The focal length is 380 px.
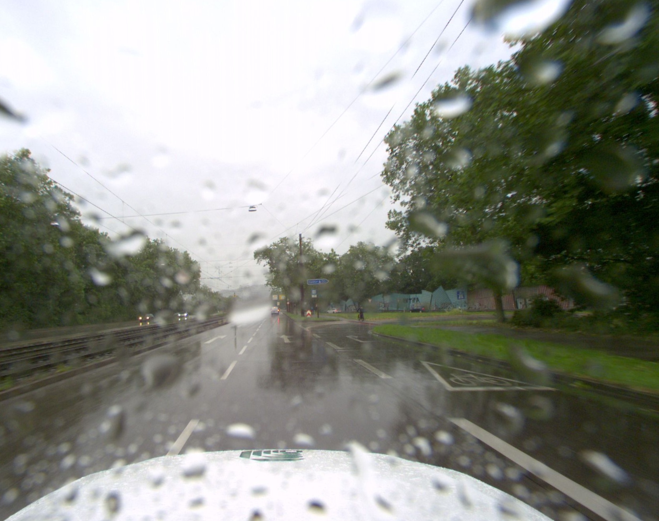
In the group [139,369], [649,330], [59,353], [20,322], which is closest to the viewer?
[139,369]

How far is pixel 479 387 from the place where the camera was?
7592 mm

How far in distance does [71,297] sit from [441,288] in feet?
218

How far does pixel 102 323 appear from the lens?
53.9 m

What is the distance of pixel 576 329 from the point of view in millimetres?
20376

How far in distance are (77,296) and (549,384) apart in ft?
163

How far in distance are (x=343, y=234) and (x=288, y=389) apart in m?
38.7

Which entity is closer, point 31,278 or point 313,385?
point 313,385

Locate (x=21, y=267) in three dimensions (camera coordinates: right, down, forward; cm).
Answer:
(-3139, 54, 3450)

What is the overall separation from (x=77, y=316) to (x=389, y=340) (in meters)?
44.5

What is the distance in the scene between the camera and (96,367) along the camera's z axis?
29.4ft

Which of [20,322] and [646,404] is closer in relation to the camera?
[646,404]

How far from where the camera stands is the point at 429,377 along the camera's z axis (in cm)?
845

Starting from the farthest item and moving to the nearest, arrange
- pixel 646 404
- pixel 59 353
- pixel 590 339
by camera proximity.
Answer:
pixel 590 339, pixel 59 353, pixel 646 404

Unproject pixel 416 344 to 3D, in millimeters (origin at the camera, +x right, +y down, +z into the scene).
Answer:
(3384, 3443, 16284)

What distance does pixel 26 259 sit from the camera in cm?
3291

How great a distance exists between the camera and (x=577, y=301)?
25.4 metres

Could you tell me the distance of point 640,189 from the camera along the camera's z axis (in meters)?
21.4

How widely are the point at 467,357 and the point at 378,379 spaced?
211 inches

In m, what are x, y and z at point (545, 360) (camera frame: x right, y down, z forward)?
(4.77, 2.29, 9.49)

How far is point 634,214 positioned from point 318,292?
3094 cm

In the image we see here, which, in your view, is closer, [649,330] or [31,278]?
[649,330]

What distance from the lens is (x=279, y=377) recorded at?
26.6ft
